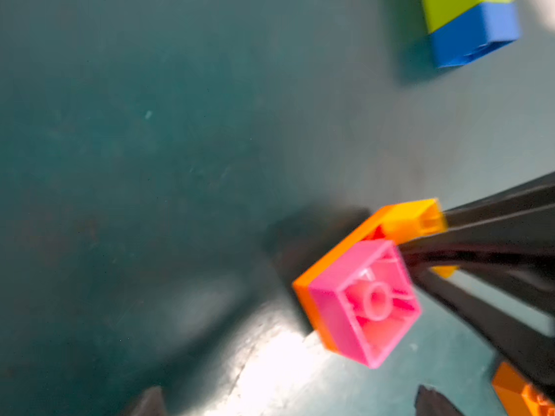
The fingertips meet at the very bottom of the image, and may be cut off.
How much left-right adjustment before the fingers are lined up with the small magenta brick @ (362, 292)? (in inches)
Right 1.0 inches
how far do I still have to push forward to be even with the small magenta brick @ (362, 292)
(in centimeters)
3.6 centimeters
